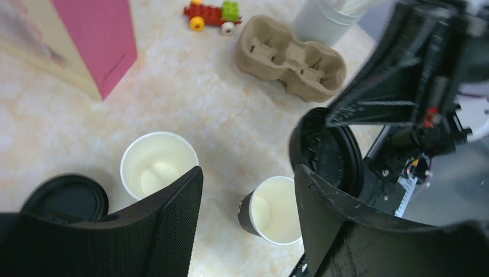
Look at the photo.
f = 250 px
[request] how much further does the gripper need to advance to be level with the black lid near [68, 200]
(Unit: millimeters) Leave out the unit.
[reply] 64
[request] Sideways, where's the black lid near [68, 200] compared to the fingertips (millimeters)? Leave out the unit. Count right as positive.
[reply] -235
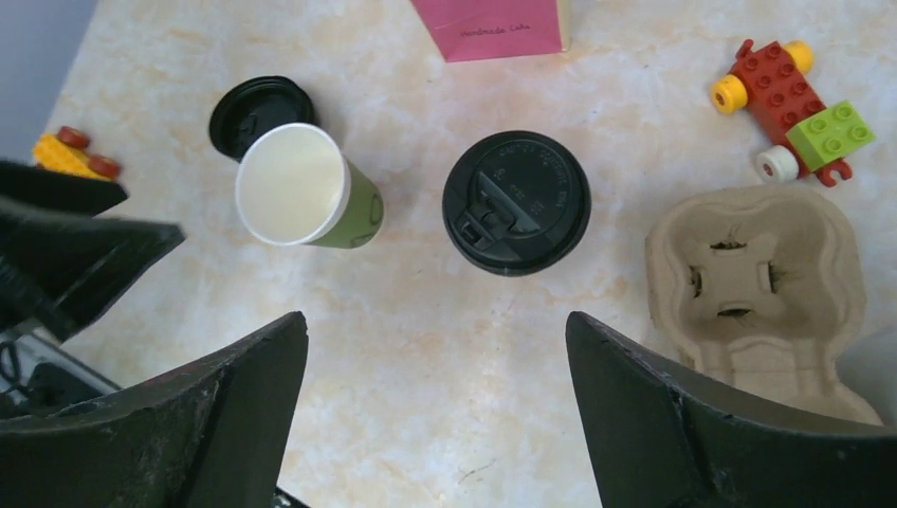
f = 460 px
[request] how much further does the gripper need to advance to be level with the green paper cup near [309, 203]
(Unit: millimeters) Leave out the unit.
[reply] 184
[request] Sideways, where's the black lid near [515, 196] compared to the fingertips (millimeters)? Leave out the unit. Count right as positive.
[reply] 44
